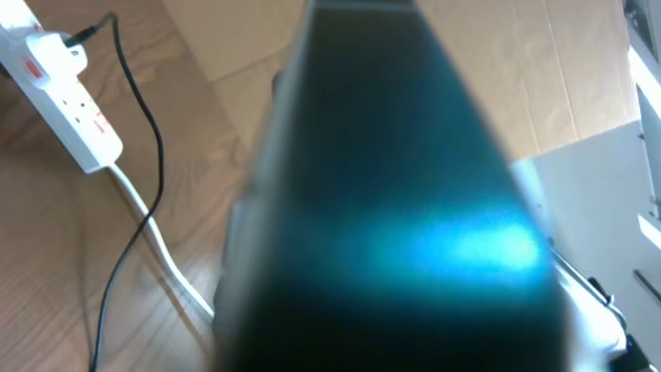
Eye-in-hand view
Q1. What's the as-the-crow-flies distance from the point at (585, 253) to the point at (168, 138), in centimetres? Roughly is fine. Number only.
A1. 399

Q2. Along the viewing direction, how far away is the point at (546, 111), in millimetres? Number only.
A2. 823

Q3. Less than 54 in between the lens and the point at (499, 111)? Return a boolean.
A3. True

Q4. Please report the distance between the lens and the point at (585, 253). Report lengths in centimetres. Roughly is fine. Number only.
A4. 371

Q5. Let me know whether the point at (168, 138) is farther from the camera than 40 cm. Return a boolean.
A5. True

